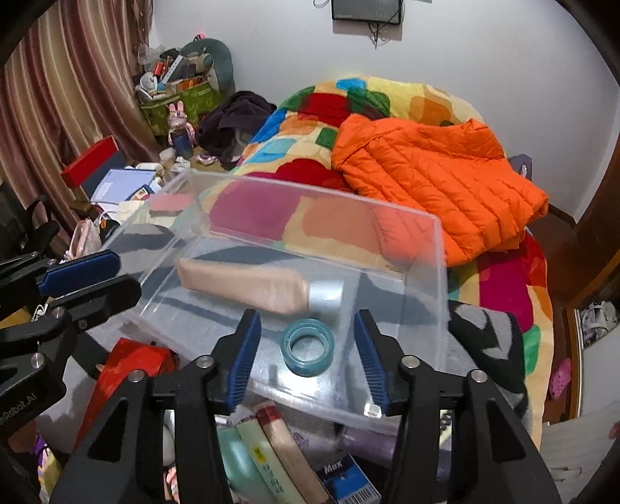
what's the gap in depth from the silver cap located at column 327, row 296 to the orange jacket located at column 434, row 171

176 mm

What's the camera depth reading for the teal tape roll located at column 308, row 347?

168 mm

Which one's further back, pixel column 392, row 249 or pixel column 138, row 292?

pixel column 392, row 249

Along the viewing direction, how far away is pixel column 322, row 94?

619 mm

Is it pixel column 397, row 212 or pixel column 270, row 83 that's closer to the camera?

pixel column 397, row 212

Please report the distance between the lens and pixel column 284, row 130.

617 mm

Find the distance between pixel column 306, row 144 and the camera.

558 mm

